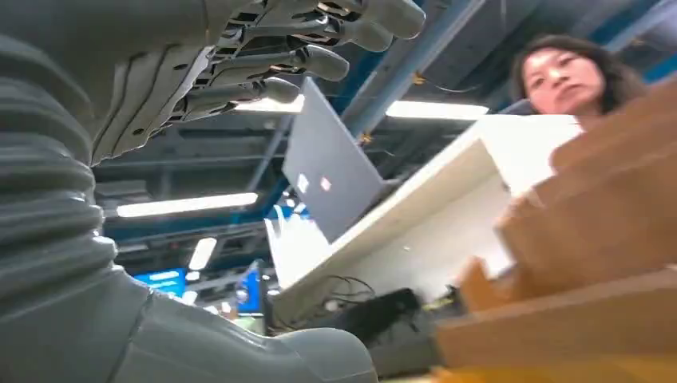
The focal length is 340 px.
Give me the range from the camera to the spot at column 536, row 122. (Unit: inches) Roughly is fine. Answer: About 16 inches.
